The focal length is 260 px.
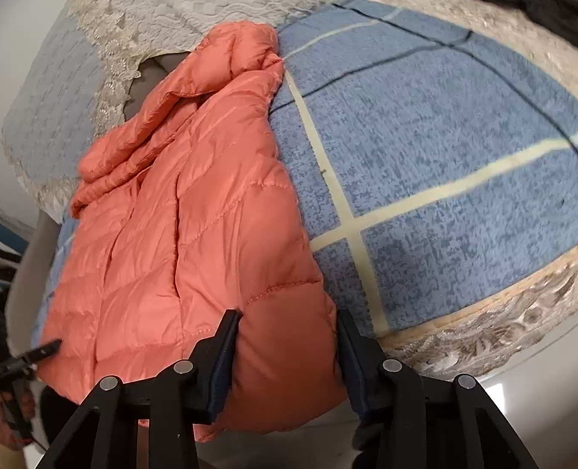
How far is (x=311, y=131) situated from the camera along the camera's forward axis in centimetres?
17.8

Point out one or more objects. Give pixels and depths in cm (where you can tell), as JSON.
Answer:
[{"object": "jacket", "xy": [181, 244]}, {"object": "blanket", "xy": [434, 139], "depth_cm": 12.0}]

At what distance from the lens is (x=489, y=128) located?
102 mm

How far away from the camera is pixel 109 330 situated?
0.480 feet

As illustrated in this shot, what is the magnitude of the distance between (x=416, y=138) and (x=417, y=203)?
0.142ft

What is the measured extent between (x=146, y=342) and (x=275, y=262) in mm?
97

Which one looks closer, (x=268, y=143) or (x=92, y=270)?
(x=268, y=143)

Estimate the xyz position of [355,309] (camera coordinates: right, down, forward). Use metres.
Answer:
(0.030, 0.033, 0.110)

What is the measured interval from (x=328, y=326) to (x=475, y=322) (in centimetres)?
6.9

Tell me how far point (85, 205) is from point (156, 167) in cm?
25.5

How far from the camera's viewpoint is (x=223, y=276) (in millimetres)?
112

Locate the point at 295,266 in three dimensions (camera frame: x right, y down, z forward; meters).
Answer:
(0.003, 0.013, 0.104)

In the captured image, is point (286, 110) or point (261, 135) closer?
point (261, 135)

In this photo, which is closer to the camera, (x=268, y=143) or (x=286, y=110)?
(x=268, y=143)

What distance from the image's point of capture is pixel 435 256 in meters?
0.099

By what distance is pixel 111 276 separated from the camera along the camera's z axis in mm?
184

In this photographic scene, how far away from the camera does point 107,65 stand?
414 millimetres

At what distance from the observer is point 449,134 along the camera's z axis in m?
0.115
